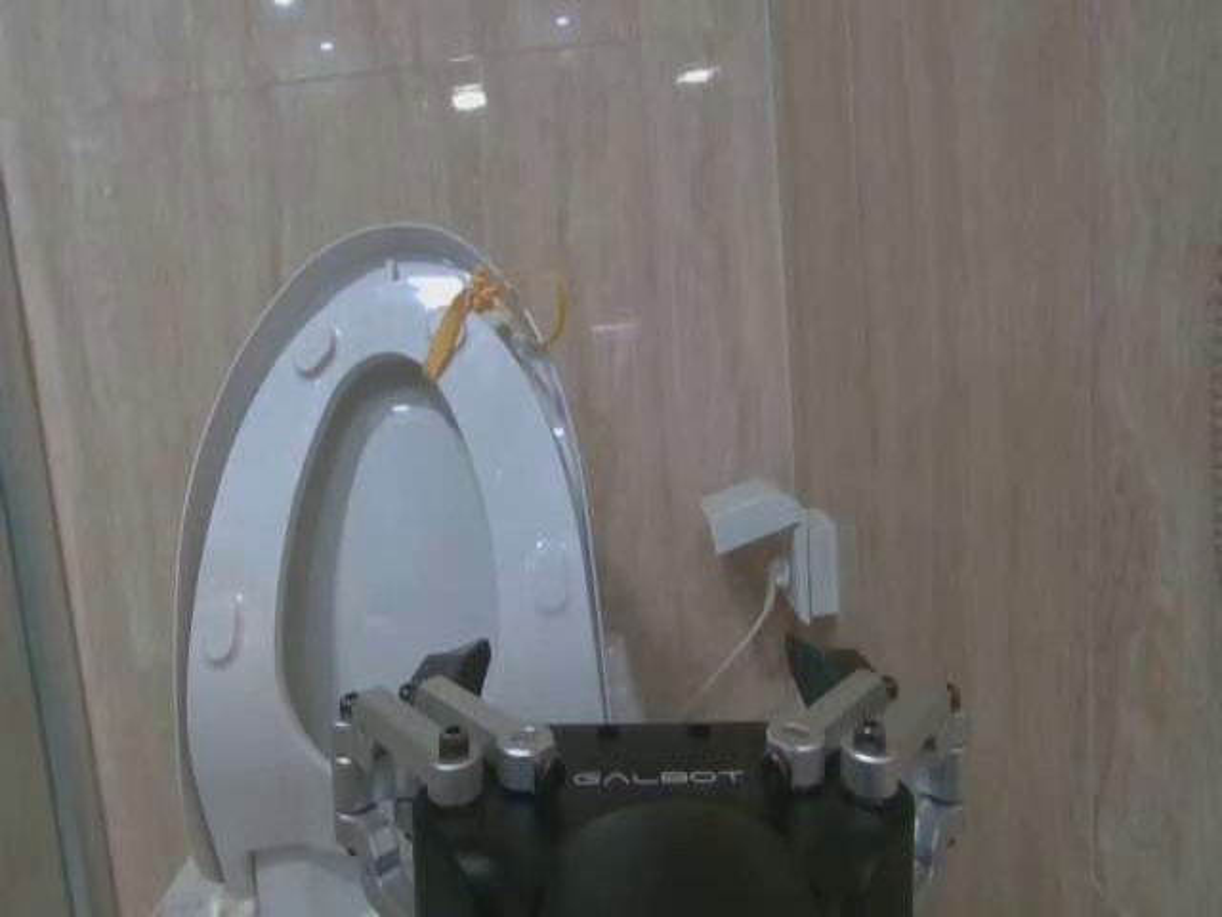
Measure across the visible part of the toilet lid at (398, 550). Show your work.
Actual span ~ 37.9 cm
Opposite edges: (179, 577), (586, 527)
Span in the image = sqrt((586 - 179)**2 + (577 - 527)**2) = 410 px
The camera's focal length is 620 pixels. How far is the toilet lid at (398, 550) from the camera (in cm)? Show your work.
Distance = focal length * actual span / span in the image = 620 * 37.9 / 410 = 57.3 cm
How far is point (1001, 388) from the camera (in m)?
0.47
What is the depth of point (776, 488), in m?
0.82
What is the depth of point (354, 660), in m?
0.61
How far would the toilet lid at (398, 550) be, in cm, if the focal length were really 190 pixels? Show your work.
Distance = focal length * actual span / span in the image = 190 * 37.9 / 410 = 17.6 cm
